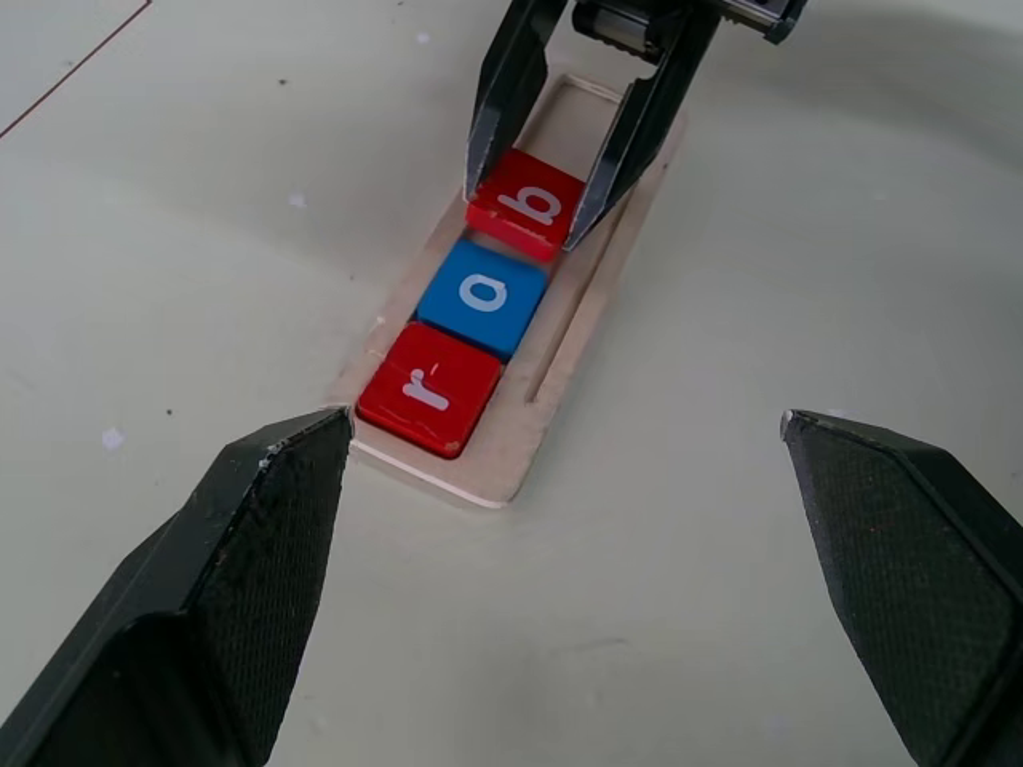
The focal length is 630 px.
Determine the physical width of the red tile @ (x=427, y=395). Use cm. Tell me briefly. The red tile @ (x=427, y=395) is roughly 3.1 cm across.
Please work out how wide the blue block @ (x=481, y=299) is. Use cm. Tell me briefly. Edge to edge, the blue block @ (x=481, y=299) spans 3.1 cm.
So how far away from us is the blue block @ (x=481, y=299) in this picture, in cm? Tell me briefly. The blue block @ (x=481, y=299) lies at roughly 18.9 cm from the camera.
